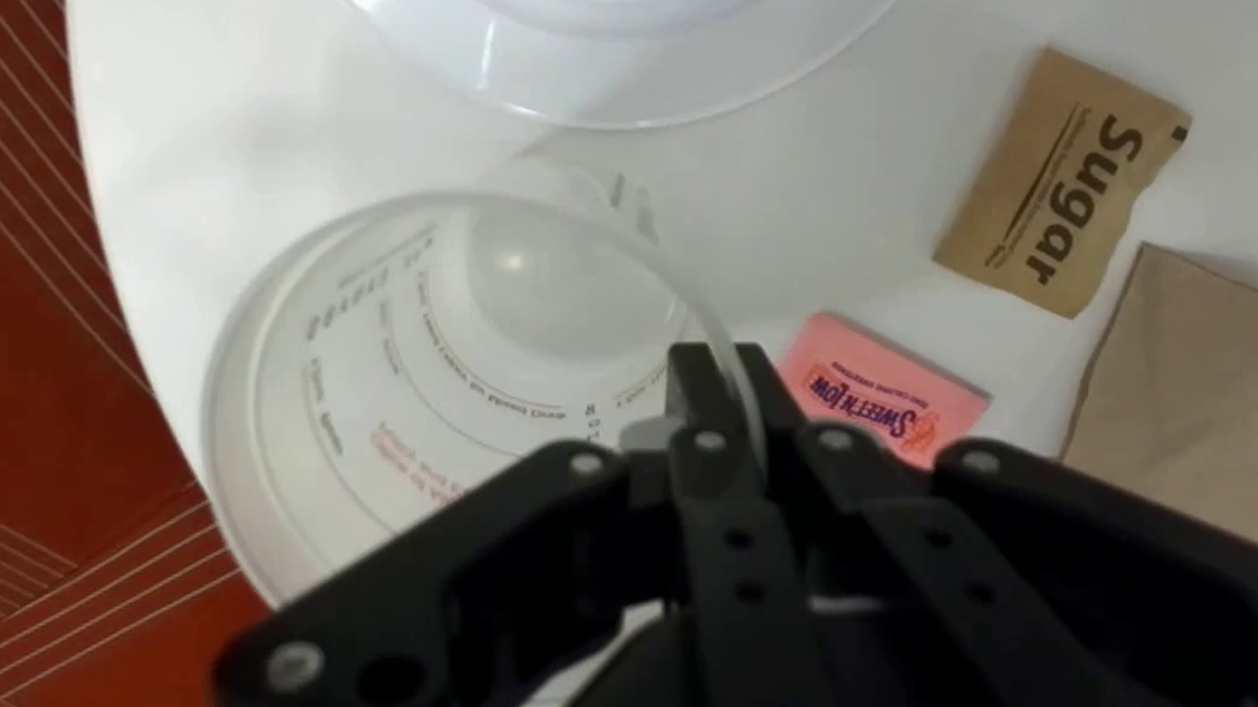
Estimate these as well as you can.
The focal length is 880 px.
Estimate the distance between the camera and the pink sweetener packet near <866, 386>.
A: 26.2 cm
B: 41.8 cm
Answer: A: 26.2 cm
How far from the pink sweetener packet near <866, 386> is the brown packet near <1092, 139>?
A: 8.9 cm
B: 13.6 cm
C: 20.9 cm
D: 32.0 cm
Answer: A: 8.9 cm
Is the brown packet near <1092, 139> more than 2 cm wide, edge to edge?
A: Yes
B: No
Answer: A: Yes
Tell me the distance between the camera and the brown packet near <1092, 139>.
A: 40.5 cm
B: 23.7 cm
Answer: B: 23.7 cm
